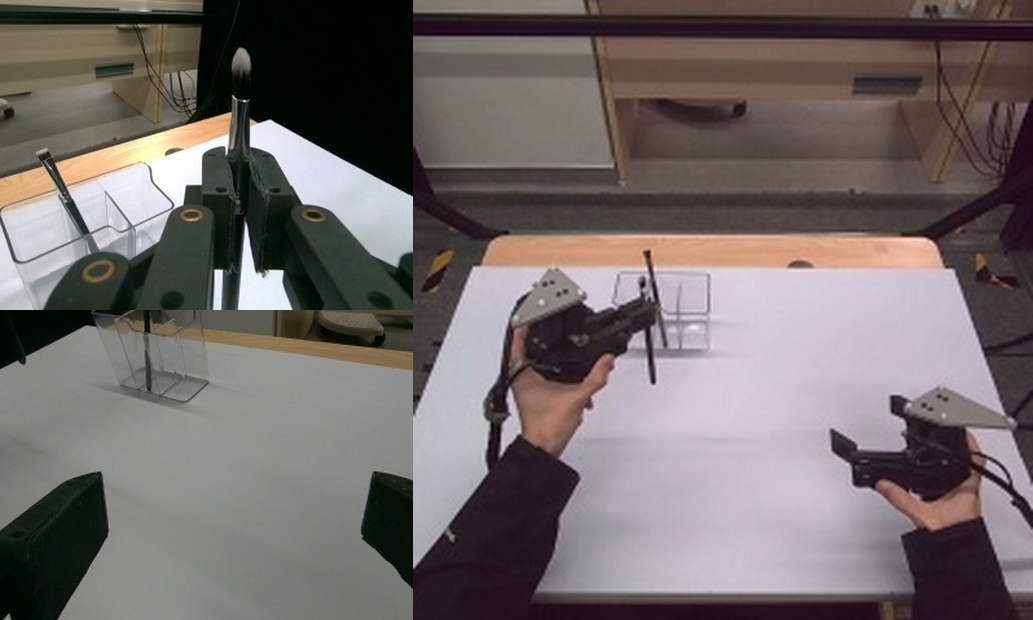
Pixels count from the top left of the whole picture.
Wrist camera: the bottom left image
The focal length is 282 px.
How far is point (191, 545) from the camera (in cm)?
21.6
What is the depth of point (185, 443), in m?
0.30
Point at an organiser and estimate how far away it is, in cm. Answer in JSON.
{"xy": [158, 359], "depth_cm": 32.6}
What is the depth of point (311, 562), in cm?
19.6
